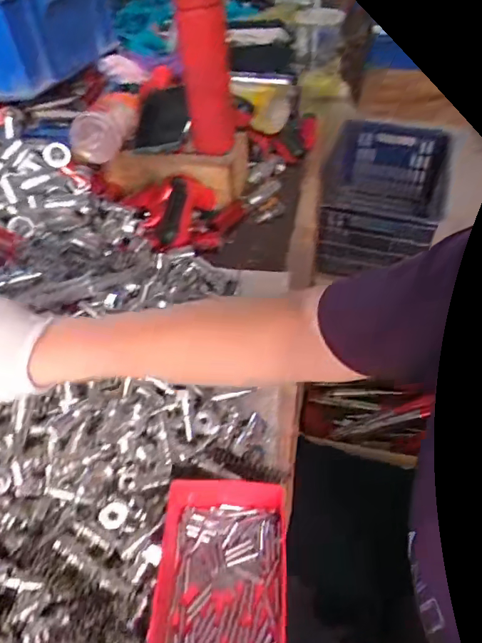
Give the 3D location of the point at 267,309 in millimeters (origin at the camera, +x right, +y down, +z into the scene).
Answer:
(24, -11, 459)

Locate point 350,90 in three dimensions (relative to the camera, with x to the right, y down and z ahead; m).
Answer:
(0.429, -0.907, 1.986)

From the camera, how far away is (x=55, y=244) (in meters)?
0.649

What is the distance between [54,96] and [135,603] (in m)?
0.779

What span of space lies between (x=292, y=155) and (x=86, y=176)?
340 mm

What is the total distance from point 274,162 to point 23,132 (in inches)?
16.20

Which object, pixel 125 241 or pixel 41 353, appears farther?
pixel 125 241

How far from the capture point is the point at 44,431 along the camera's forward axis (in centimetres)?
46.5

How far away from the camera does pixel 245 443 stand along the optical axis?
53.2 centimetres

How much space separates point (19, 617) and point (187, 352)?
24.1 cm

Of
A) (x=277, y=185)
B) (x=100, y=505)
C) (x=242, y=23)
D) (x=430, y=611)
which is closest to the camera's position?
(x=430, y=611)

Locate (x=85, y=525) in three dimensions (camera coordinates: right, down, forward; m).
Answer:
(-0.134, 0.175, 0.437)

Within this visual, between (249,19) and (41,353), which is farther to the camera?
(249,19)

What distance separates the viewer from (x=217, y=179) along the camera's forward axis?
758 mm

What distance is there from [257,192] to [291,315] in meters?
0.425

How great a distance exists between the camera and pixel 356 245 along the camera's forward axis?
4.818ft

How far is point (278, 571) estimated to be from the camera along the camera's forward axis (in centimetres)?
43.9

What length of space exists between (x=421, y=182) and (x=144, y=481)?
63.62 inches

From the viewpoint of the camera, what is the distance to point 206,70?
103.5 centimetres

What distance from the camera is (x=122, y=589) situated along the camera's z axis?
1.363ft

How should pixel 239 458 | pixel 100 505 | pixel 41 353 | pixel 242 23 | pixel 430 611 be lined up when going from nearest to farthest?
1. pixel 430 611
2. pixel 41 353
3. pixel 100 505
4. pixel 239 458
5. pixel 242 23

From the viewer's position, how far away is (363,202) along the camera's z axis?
1.804 meters

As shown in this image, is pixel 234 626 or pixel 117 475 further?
pixel 117 475
